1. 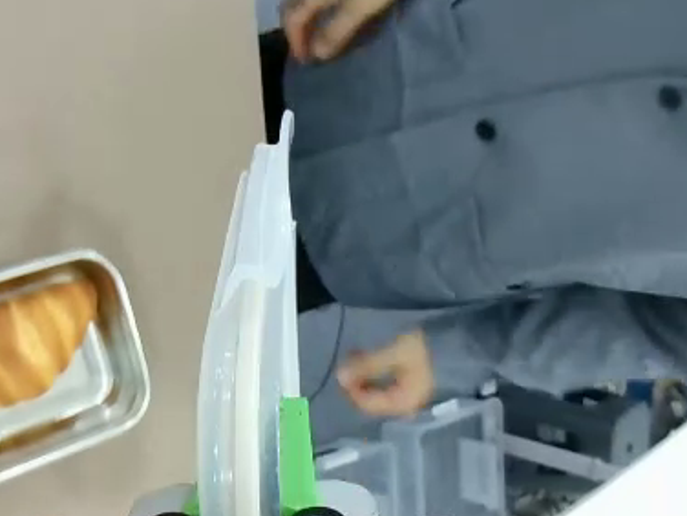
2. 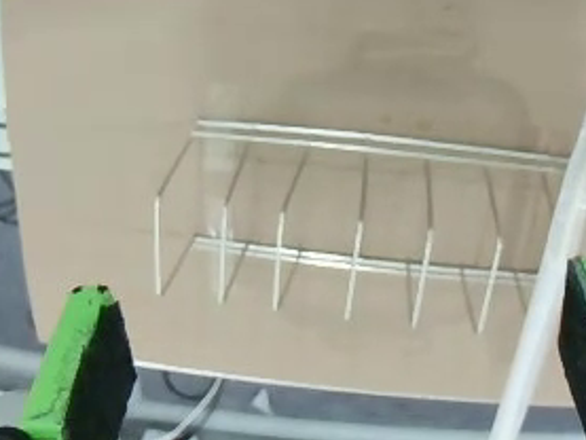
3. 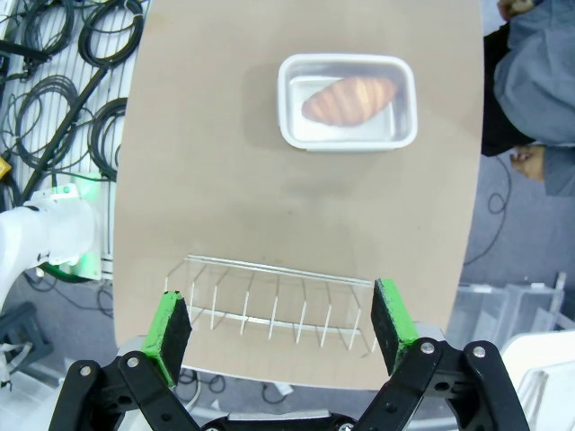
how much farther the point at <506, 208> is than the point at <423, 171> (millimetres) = 889
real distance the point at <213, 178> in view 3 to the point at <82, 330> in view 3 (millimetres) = 1788
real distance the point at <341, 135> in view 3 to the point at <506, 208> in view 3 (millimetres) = 1328
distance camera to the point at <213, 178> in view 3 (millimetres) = 506
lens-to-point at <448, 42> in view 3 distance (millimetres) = 465
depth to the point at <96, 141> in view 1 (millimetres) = 471
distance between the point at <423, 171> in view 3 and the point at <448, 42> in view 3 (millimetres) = 243
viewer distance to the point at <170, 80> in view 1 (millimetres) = 509
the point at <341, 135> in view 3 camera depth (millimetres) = 490
